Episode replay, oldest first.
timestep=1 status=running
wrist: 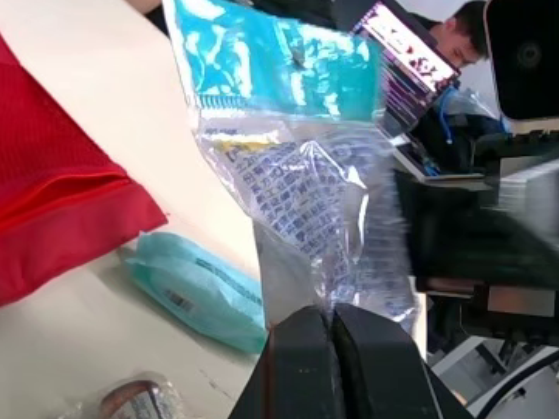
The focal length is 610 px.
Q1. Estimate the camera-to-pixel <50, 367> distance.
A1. 10.0 inches

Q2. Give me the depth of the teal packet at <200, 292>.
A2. 12.5 inches

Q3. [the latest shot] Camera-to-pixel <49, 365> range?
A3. 10.0 inches

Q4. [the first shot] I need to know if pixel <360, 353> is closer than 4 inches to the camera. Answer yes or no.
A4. Yes

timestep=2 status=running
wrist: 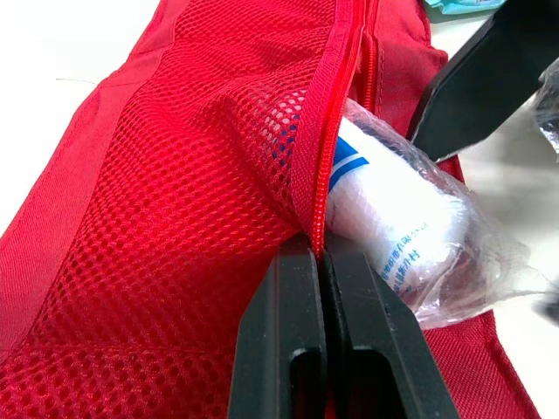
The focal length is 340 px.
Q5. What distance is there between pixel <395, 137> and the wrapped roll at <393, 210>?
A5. 1.0 inches

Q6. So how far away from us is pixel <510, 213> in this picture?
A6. 5.2 inches

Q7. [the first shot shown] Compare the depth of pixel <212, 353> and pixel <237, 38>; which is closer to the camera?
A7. Pixel <237, 38>

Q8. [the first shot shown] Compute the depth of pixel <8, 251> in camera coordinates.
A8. 10.7 inches

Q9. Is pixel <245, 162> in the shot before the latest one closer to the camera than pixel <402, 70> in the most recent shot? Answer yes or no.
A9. Yes

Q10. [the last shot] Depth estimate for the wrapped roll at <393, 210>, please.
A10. 3.4 inches

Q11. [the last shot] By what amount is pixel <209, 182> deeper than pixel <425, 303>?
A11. 0.9 inches

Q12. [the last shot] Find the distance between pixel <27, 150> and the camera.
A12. 8.3 inches

